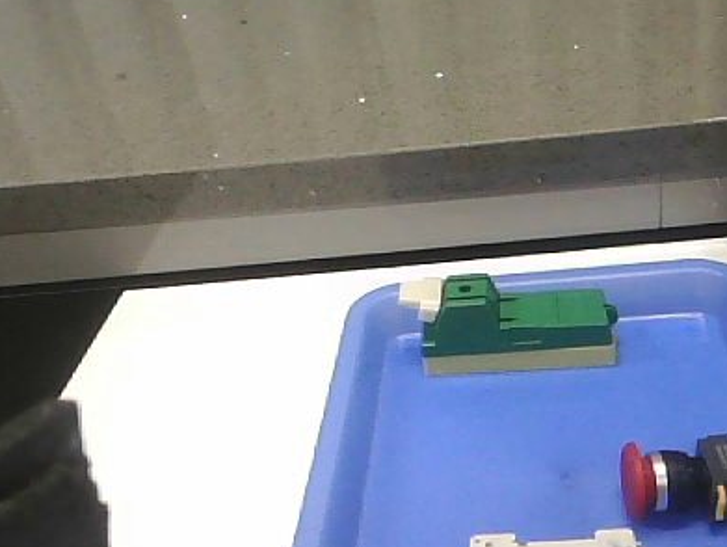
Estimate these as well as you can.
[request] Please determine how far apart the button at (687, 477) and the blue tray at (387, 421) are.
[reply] Best guess: 0.178 m.
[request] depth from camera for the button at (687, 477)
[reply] Approximately 0.418 m.
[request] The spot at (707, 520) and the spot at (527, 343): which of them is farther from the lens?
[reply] Farther: the spot at (527, 343)
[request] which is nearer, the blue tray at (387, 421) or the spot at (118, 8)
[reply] The closer one is the blue tray at (387, 421).
